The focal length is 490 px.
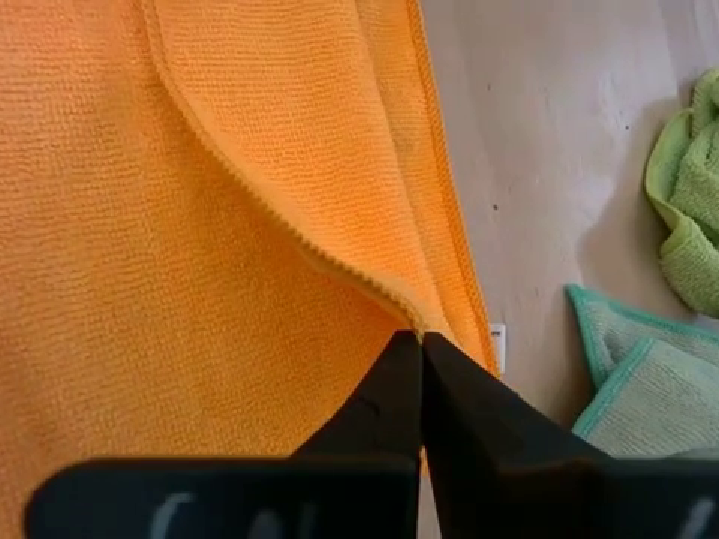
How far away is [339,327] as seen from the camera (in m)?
0.161

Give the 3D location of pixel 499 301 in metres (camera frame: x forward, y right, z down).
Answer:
(0.208, 0.060, 0.014)

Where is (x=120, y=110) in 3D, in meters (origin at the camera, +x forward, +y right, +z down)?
(0.141, -0.068, -0.045)

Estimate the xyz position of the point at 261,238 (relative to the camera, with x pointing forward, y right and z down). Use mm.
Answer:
(154, -30, -10)

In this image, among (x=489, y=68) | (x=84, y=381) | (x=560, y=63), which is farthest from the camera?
(x=560, y=63)

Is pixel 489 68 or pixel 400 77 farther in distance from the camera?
pixel 489 68

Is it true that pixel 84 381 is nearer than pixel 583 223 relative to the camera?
Yes

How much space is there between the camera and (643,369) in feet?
0.673

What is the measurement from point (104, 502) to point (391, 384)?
4.8 cm

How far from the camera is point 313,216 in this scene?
16.0 cm

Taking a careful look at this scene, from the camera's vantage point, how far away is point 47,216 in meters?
0.129

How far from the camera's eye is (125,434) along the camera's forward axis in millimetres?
130

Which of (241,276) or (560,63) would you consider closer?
(241,276)

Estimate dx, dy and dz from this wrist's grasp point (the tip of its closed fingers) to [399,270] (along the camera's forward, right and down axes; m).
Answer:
(0.059, -0.002, -0.018)

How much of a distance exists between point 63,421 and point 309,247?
0.261 ft

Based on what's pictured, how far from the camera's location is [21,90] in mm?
132

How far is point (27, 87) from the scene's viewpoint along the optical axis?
13.3 centimetres

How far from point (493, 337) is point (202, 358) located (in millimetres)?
117

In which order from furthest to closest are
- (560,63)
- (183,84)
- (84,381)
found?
(560,63), (183,84), (84,381)

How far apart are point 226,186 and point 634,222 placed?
0.743 ft

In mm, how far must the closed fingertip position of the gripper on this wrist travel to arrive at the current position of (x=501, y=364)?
103

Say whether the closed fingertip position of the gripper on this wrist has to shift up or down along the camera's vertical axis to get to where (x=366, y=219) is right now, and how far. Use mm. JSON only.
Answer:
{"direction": "up", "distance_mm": 36}

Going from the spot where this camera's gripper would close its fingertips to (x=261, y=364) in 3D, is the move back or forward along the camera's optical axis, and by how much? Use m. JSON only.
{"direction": "forward", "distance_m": 0.041}

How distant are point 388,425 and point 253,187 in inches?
4.12

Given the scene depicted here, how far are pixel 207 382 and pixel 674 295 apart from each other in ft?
0.875

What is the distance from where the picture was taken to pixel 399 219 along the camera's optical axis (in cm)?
17.1

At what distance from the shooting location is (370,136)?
0.172 m
